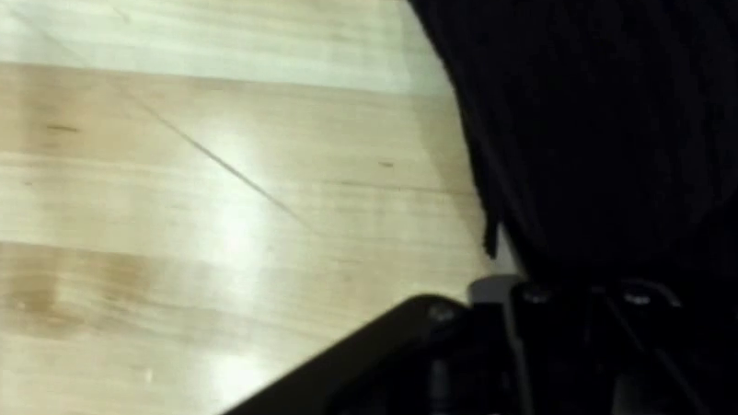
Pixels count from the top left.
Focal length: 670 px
From the lens, the surface at (60,287) is about 20.8 cm away.
Straight-line distance, the surface at (166,224) to the surface at (274,226): 3.2 cm.
The distance between the camera and the surface at (86,73) comes out to 20.8 cm.
The range from the camera to the surface at (180,191) is 20.3 cm.
The surface at (166,224) is at a depth of 20.4 cm.
Along the camera's viewing axis, the surface at (274,226) is 19.9 cm out.
